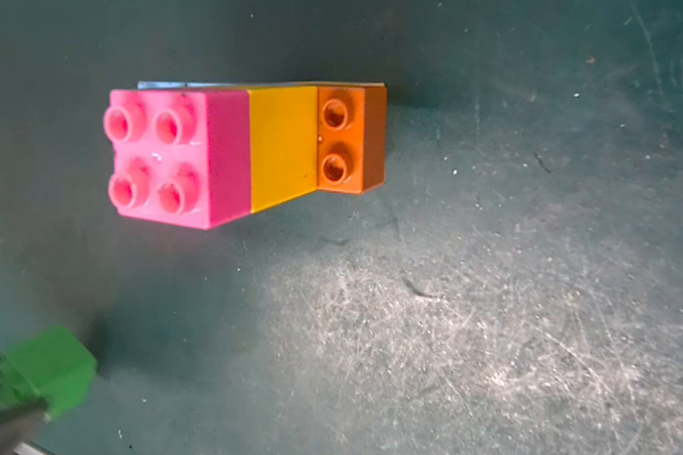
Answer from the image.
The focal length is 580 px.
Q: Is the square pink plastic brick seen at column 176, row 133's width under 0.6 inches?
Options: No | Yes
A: No
